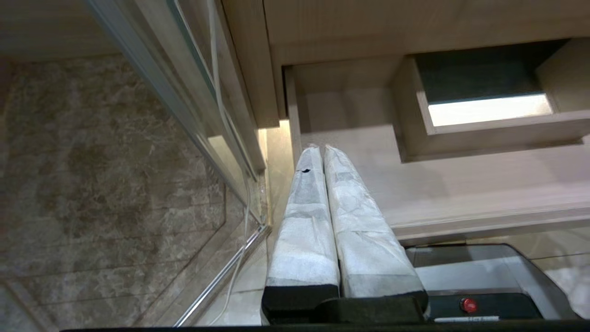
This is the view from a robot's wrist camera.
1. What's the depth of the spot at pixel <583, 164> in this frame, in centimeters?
Depth: 65.9 cm.
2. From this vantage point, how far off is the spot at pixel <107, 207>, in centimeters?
The spot at pixel <107, 207> sits about 87.3 cm away.
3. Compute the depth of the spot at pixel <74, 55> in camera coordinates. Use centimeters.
Around 106.1 cm.
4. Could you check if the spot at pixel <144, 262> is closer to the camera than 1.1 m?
Yep
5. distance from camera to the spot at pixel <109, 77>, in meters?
About 1.036 m.
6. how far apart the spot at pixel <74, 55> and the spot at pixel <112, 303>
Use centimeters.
Approximately 86.8 cm.
